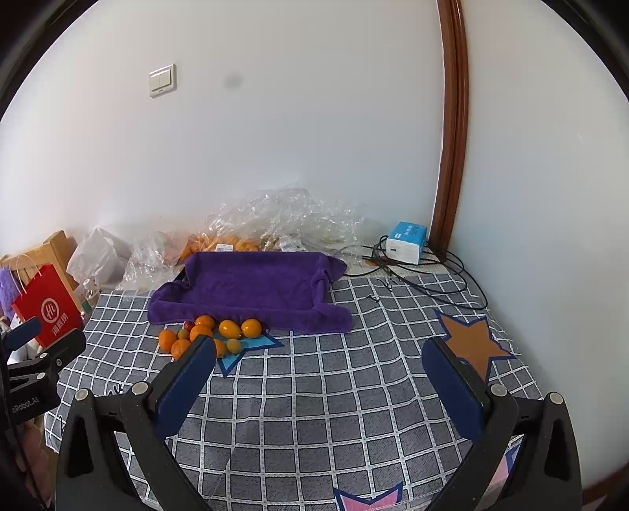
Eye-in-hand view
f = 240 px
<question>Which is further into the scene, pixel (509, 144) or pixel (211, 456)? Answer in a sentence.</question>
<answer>Measured from the camera, the farther of pixel (509, 144) and pixel (211, 456) is pixel (509, 144).</answer>
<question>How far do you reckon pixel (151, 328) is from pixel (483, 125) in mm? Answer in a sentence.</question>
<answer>The estimated distance from pixel (483, 125) to pixel (151, 328) is 886mm.</answer>
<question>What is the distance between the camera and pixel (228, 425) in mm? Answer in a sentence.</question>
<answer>Pixel (228, 425) sits 254mm from the camera.</answer>
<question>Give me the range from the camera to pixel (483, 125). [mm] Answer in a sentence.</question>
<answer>As far as I can tell, pixel (483, 125) is 429mm from the camera.</answer>
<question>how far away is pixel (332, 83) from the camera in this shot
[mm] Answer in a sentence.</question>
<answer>The camera sees pixel (332, 83) at a depth of 486mm.</answer>
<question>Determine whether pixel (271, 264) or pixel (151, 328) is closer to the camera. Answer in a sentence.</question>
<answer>Of pixel (271, 264) and pixel (151, 328), the lower depth value goes to pixel (151, 328).</answer>
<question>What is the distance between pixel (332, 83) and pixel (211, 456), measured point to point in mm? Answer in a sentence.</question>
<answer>The real-world distance between pixel (332, 83) and pixel (211, 456) is approximately 775mm.</answer>
